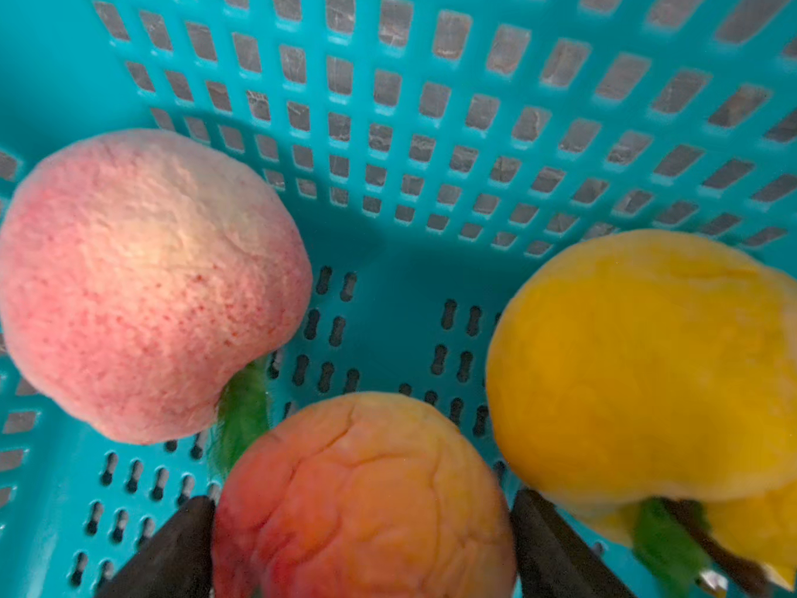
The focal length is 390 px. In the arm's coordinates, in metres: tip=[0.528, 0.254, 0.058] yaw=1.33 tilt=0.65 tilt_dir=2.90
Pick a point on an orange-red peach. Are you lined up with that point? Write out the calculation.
Orange-red peach: pixel (355, 531)
Where the gripper would land if lowered vertically: (364, 530)
Offset right in the picture ≈ -0.002 m
Offset up in the picture ≈ 0.008 m
Picture right, in the arm's axes = (cos(yaw), sin(yaw)) = (cos(1.33), sin(1.33)) = (0.238, 0.971)
Picture up, in the arm's axes = (-sin(yaw), cos(yaw)) = (-0.971, 0.238)
Move = offset right × picture right + offset up × picture up = -0.002 × (0.238, 0.971) + 0.008 × (-0.971, 0.238) = (-0.008, 0.000) m
Goal = tip + move = (0.528, 0.254) + (-0.008, 0.000) = (0.520, 0.254) m
Distance to move = √((-0.008)² + 0.000²) = 0.008 m
Lined up (within 0.02 m)? 0.008 < 0.02, so yes
